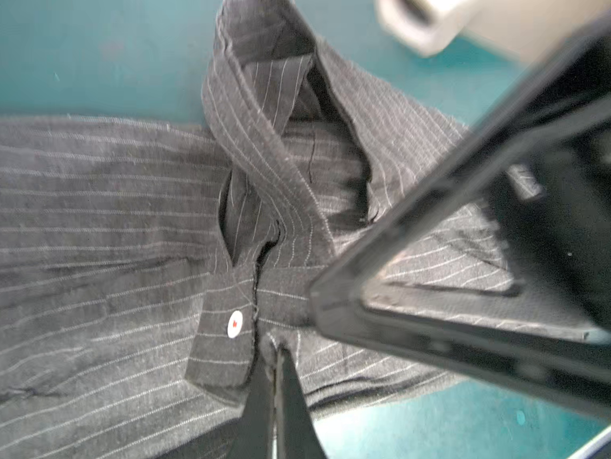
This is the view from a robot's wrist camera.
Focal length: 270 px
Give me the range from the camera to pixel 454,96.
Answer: About 30.6cm from the camera.
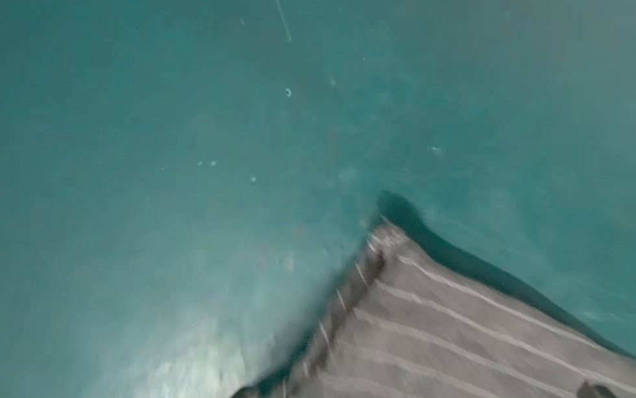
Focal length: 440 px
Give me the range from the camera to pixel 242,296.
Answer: About 18.0cm from the camera.
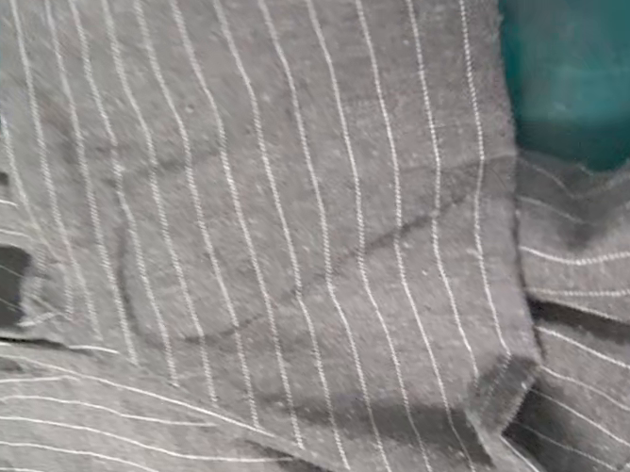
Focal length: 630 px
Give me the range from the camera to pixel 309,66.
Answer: About 18.1cm from the camera.
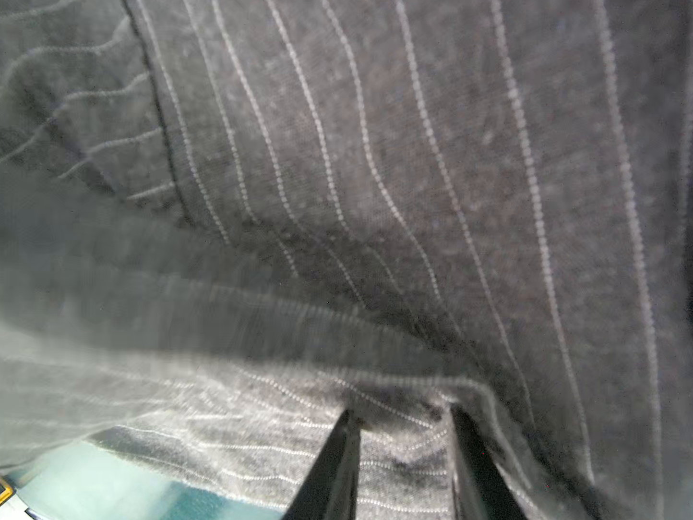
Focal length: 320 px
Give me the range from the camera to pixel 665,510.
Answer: About 6.8cm from the camera.
